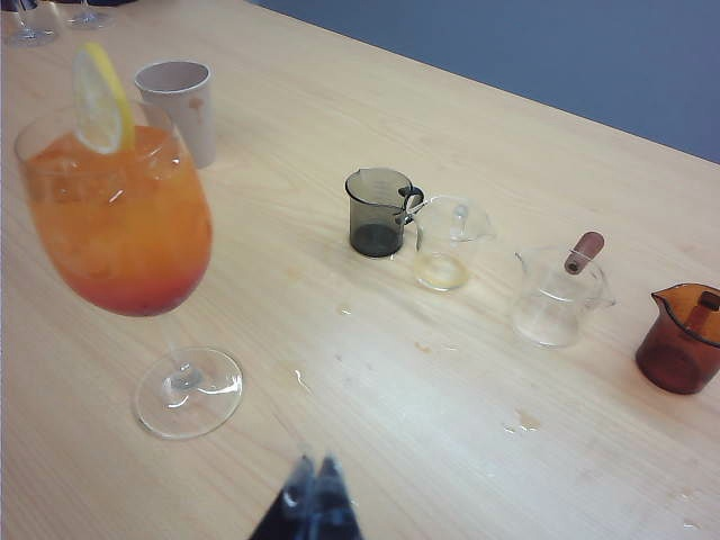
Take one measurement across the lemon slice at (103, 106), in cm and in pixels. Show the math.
True span ≈ 4.6 cm
Endpoints: (100, 45), (106, 153)
Span in the image = √((106 − 100)² + (153 − 45)²) = 108 px
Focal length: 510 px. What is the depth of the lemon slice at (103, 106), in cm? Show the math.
Depth = focal length × true span ÷ span in the image = 510 × 4.6 ÷ 108 = 21.7 cm
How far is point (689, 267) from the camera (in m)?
0.476
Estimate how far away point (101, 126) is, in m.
0.232
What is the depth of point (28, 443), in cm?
32.7
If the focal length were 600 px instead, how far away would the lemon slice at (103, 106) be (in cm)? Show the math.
Depth = focal length × true span ÷ span in the image = 600 × 4.6 ÷ 108 = 25.6 cm
